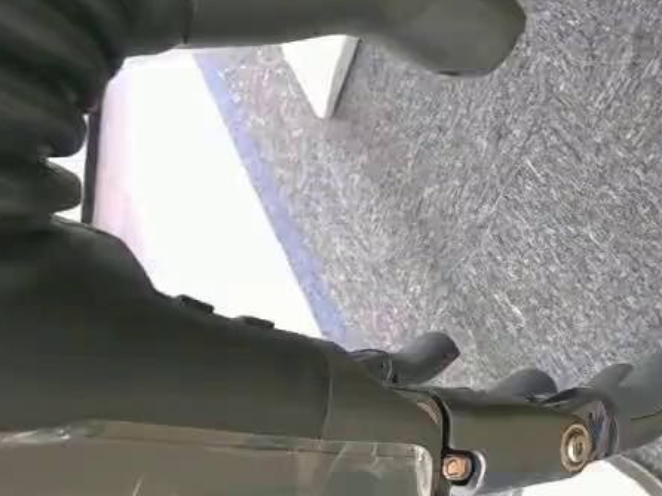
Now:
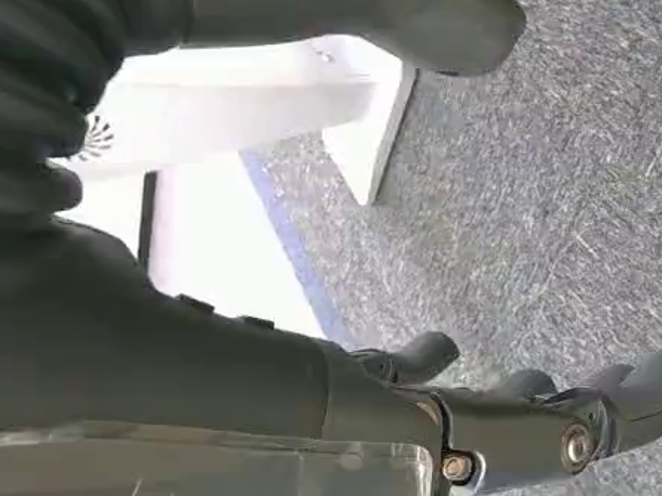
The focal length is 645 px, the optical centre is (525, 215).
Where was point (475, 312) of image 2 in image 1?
[427, 229]
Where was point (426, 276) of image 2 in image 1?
[381, 192]
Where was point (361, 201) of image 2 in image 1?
[319, 113]
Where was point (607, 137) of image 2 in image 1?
[561, 66]
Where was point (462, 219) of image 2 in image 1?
[418, 137]
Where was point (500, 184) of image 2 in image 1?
[457, 105]
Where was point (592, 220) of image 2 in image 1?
[542, 146]
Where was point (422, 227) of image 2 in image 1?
[378, 143]
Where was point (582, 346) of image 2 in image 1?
[525, 265]
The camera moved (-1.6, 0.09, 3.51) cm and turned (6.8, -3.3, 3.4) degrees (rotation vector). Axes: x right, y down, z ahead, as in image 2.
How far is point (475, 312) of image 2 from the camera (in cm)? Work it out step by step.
Same point in image 1: (427, 229)
Lens distortion: small
With the camera's turn undone = (427, 229) rotated by (-6.8, 3.3, -3.4) degrees = (467, 310)
Shift in x = 467 - 475 = -8 px, too small to triangulate
Estimated depth ≈ 104.7 cm
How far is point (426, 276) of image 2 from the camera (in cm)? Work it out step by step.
Same point in image 1: (381, 192)
Lens distortion: small
With the camera's turn undone = (381, 192) rotated by (-6.8, 3.3, -3.4) degrees = (420, 276)
Shift in x = 420 - 426 = -6 px, too small to triangulate
Estimated depth ≈ 115.9 cm
